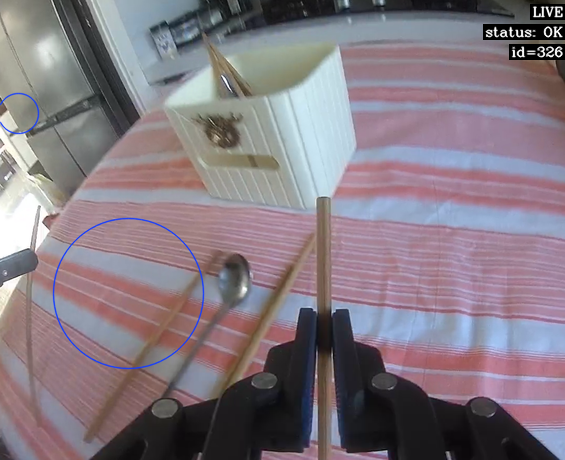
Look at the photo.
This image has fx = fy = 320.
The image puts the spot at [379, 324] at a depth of 21.9 cm.
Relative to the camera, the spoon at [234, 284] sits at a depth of 26.2 cm.
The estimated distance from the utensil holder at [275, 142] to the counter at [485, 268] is 19.9 cm.
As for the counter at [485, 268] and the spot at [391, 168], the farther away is the spot at [391, 168].
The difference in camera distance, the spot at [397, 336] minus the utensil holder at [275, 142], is -5.1 cm.
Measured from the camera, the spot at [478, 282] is 21.1 cm away.
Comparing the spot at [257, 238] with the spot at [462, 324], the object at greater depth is the spot at [257, 238].
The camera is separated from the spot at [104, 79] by 78.3 cm.
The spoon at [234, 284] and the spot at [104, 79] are 87.7 cm apart.
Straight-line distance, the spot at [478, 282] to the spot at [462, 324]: 3.8 cm.
